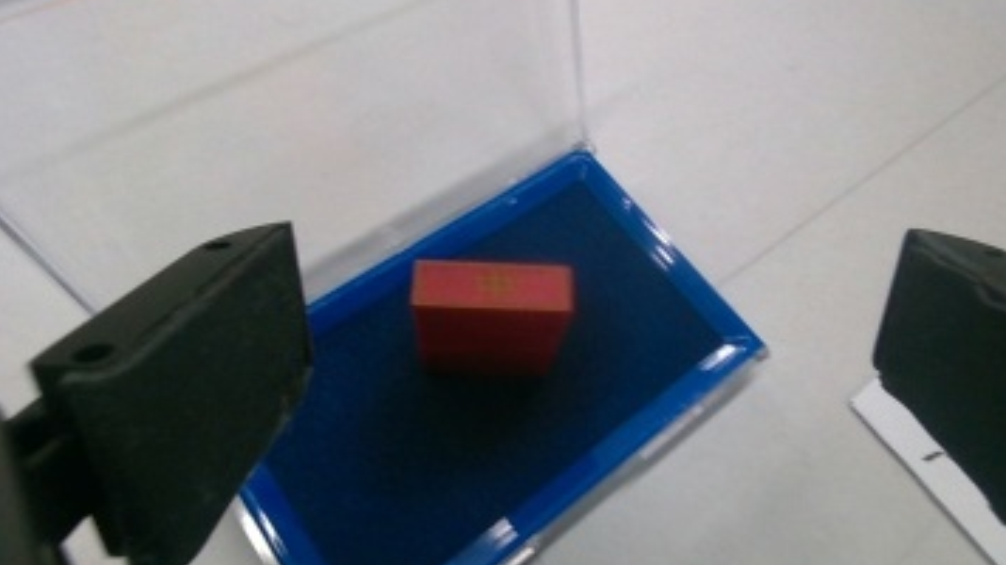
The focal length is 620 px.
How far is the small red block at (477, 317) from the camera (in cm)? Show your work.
True size ≈ 3.3 cm
Opposite edges: (413, 317), (572, 317)
Size in the image = 572 - 413 = 159 px
Depth = focal length · true size / size in the image = 620 · 3.3 / 159 = 12.9 cm
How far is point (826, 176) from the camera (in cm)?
22.3
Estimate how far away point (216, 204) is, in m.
0.188
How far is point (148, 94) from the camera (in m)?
0.201
